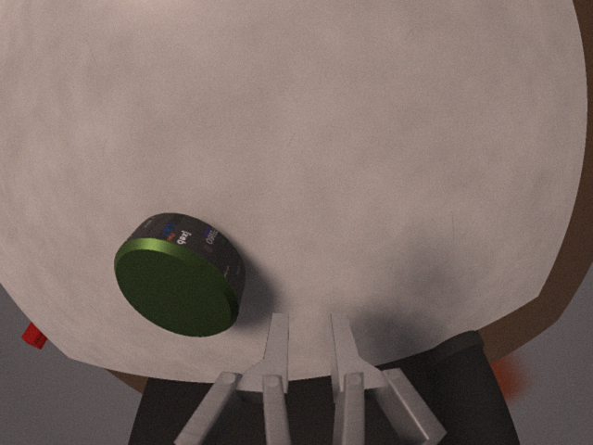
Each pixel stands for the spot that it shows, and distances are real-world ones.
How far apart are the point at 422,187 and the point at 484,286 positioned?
0.142 metres

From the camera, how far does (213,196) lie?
0.126 m

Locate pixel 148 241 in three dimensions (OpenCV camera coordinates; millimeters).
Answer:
(-74, 10, 103)

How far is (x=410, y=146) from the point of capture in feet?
0.366

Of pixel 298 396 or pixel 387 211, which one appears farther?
pixel 298 396

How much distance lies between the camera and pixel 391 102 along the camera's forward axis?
0.330 ft

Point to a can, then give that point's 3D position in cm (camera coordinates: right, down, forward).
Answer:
(182,275), at (-5.9, 2.7, 11.0)

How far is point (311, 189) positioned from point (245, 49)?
79mm

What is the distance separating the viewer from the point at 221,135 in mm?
109

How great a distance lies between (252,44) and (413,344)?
0.955 feet

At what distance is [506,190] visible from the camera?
4.82 inches

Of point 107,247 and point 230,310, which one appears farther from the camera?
point 107,247

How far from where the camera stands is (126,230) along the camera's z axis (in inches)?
5.43

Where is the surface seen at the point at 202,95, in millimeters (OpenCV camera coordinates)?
(-46, -62, 98)

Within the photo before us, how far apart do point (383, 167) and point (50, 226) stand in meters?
0.278

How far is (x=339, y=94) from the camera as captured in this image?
0.327 ft

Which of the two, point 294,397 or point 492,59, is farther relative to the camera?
point 294,397

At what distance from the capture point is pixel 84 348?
271 mm
